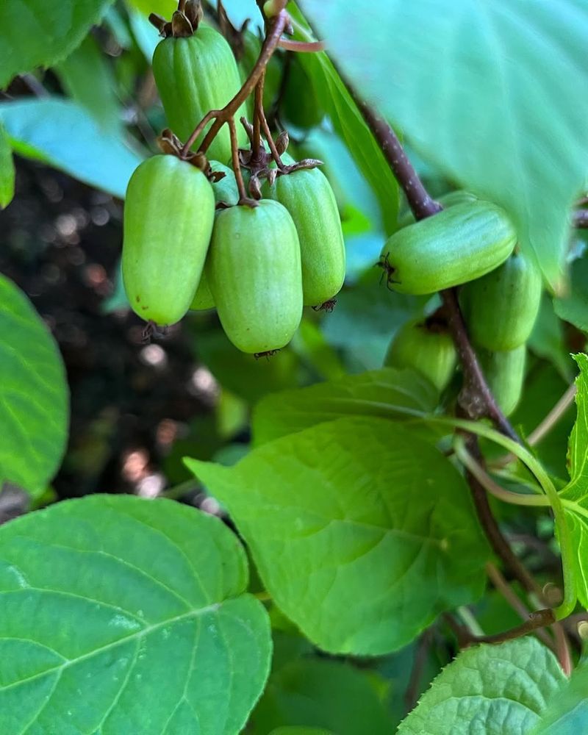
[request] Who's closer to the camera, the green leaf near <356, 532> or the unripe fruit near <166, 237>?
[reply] The unripe fruit.
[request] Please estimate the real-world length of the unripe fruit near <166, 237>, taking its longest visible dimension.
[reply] About 2.8 centimetres.
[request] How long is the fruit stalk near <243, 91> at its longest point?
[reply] About 2.9 centimetres.
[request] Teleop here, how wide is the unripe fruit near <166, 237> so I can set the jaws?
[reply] About 1.4 centimetres.
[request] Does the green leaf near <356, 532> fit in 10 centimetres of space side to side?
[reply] Yep.
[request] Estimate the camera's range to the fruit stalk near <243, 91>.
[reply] About 18.2 centimetres.
